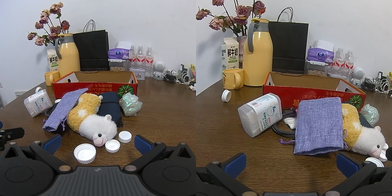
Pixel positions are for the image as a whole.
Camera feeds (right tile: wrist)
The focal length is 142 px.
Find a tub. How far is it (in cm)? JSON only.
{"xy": [262, 116], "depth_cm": 27.3}
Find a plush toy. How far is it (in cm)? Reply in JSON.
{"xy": [364, 134], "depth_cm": 24.6}
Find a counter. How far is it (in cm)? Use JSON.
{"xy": [197, 135], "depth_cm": 26.9}
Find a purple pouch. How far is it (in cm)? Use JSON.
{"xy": [318, 125], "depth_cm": 26.3}
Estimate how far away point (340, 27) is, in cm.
70.6
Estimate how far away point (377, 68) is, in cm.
83.4
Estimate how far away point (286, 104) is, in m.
0.413
